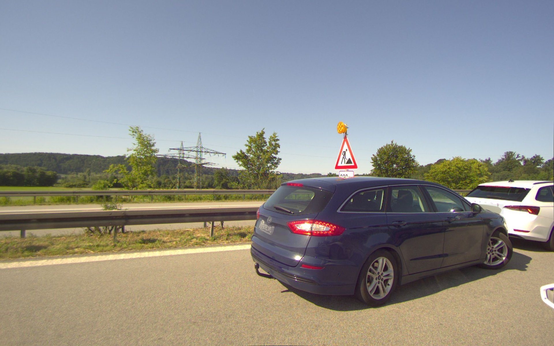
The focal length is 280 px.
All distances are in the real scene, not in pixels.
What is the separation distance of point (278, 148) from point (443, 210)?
931 inches

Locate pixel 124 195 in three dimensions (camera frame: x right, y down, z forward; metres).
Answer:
(-10.98, 1.41, 20.17)

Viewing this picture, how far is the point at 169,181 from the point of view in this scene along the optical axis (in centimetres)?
2135

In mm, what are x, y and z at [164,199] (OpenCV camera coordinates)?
(-7397, 1472, 18238)

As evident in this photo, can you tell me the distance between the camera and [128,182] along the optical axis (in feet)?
73.8

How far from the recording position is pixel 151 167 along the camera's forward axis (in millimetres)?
23127

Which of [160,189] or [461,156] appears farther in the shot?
[461,156]

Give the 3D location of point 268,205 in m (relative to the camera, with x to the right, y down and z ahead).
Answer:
(-0.13, 0.37, 3.59)

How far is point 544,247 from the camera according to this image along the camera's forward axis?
6.12 metres

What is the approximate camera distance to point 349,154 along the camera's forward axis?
8.48m

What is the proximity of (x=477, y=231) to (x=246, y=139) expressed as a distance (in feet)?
78.8

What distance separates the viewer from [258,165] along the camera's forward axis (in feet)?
89.5

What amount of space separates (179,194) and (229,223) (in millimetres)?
13241

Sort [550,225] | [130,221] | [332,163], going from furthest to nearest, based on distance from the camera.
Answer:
[332,163] > [550,225] > [130,221]

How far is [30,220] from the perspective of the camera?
515 centimetres

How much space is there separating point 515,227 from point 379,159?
1367 inches

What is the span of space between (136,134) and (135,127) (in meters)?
0.49

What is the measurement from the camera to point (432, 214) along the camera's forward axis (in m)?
3.88

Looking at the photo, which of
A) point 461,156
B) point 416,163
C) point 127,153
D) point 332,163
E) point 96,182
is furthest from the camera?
point 461,156

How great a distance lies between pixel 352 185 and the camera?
3.47 metres

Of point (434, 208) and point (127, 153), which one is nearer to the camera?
point (434, 208)

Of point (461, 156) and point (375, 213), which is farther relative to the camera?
point (461, 156)

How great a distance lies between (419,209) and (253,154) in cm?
2405
